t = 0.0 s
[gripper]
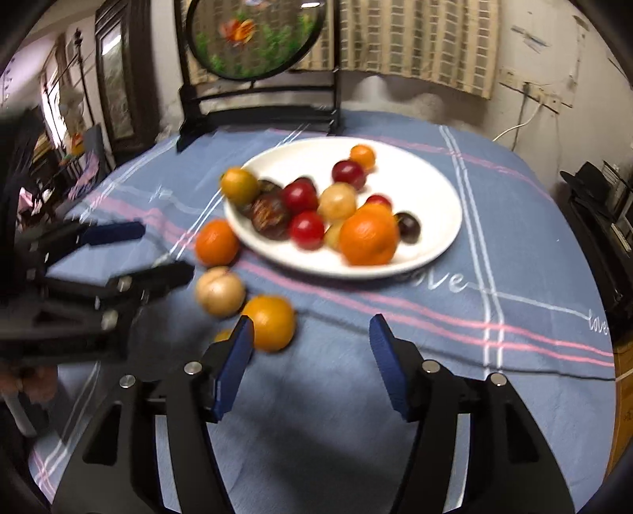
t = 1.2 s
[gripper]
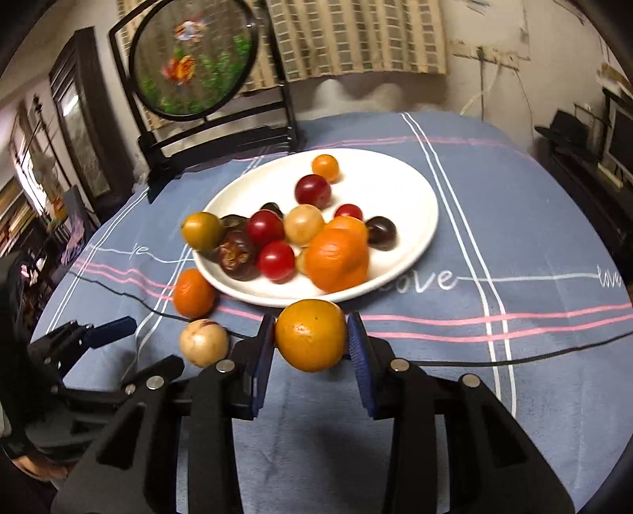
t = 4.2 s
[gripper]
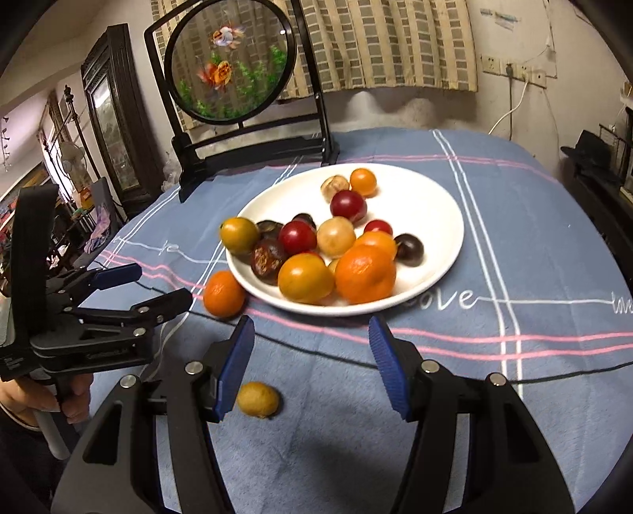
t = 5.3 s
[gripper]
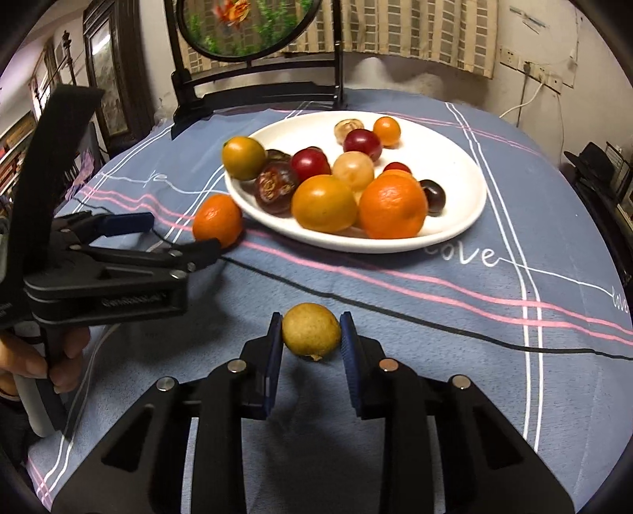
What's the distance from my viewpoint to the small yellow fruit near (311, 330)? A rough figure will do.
Approximately 11 centimetres.

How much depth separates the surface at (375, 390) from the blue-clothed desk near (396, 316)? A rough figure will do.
It's 7 centimetres deeper.

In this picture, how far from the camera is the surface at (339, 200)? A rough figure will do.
Approximately 14 centimetres.

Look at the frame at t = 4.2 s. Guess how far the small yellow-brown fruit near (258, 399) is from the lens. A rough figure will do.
It's roughly 14 centimetres from the lens.

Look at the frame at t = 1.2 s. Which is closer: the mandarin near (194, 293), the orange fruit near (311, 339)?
The orange fruit is nearer.

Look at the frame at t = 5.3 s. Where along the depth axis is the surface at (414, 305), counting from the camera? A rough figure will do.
Approximately 14 centimetres.

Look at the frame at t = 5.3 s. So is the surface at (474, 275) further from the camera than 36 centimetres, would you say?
no

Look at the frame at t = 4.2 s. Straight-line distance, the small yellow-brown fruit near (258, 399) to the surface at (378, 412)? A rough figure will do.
Straight line: 8 centimetres.

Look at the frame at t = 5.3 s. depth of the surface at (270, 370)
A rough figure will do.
About 8 centimetres.

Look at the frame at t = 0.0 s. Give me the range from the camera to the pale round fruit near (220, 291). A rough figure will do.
It's 17 centimetres away.

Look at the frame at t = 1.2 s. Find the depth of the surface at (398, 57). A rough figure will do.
The depth is 58 centimetres.

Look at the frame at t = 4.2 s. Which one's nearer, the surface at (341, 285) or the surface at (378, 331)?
Should be the surface at (378, 331).

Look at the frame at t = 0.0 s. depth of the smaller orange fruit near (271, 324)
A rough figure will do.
It's about 14 centimetres away.

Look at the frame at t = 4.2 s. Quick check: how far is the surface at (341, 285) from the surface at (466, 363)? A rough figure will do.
Around 11 centimetres.

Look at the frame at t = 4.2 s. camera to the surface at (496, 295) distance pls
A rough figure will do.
Depth: 16 centimetres.

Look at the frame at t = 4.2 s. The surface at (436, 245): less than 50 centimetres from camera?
yes

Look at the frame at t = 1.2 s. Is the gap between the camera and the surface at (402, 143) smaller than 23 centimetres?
no

